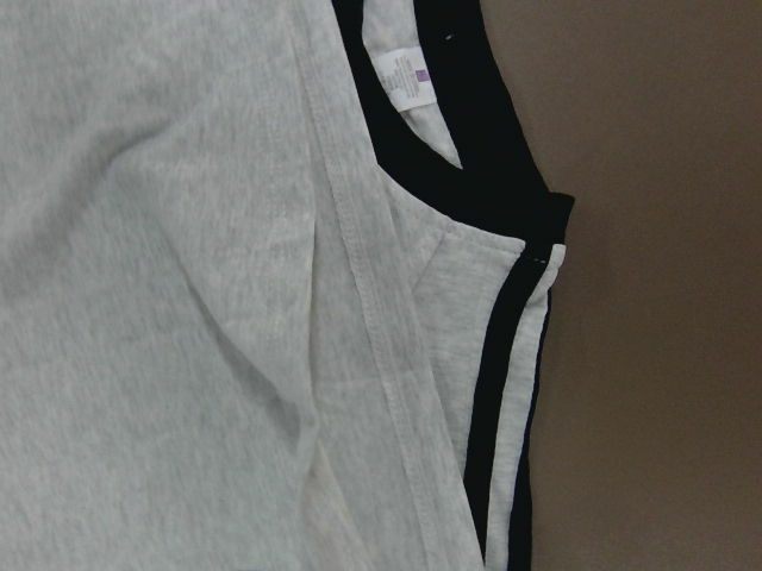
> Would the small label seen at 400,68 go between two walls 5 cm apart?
yep
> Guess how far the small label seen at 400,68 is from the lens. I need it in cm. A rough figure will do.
roughly 23 cm
